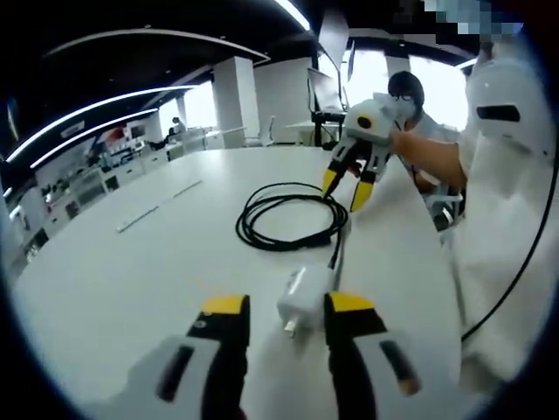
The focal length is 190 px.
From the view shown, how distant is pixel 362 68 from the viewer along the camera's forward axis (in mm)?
3065

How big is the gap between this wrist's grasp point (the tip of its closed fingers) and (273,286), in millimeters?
105

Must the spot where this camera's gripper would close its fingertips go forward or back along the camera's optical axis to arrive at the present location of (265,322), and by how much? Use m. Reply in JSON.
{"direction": "forward", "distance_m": 0.051}

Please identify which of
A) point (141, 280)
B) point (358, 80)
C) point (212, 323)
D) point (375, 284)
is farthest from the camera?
point (358, 80)

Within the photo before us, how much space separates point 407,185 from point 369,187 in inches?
9.03

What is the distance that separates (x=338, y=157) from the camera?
0.295m

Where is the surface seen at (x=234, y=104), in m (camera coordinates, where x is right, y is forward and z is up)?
(-1.145, 3.710, 2.464)

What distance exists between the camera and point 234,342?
0.062 metres

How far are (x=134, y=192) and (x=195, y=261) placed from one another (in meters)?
0.789

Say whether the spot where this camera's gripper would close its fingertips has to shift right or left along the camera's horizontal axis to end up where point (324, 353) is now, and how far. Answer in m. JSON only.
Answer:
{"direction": "right", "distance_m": 0.043}

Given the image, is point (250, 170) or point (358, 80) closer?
point (250, 170)

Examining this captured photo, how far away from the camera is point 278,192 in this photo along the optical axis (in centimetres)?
45.1

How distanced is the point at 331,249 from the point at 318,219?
0.083m

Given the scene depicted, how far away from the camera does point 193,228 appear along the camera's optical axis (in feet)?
1.173

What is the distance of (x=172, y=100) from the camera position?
182.81 inches

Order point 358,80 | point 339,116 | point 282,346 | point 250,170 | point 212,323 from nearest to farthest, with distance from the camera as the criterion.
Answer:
point 212,323, point 282,346, point 250,170, point 339,116, point 358,80

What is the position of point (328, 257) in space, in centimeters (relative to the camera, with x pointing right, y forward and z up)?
(6.5, 24.9, -6.8)

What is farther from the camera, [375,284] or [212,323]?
[375,284]

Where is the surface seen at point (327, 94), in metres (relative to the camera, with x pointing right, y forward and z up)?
(0.238, 0.821, 0.609)

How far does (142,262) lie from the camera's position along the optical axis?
270mm

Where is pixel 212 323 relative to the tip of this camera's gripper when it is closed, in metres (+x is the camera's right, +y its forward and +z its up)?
(-0.032, -0.051, -0.005)

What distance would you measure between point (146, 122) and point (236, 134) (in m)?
5.053

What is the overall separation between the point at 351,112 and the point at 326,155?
0.436m

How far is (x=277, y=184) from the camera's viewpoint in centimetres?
48.4

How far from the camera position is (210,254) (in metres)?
0.283

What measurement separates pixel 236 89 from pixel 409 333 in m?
4.633

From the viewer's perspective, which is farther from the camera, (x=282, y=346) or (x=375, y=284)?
(x=375, y=284)
